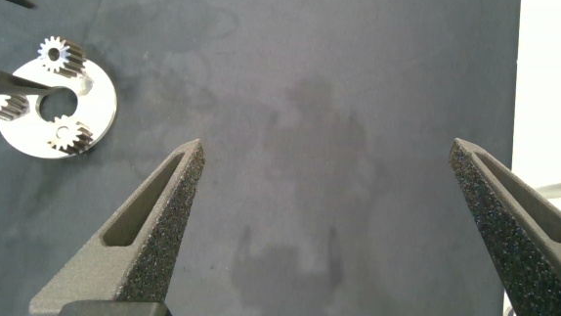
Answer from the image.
Input: Taking 20 centimetres as the threshold, is the spot at (199, 250) beyond it from the camera?
Output: Yes
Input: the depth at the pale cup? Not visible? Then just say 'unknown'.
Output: unknown
Input: I want to know how far the disc is from the camera. Not visible? Then just say 'unknown'.
Output: ~41.7 centimetres
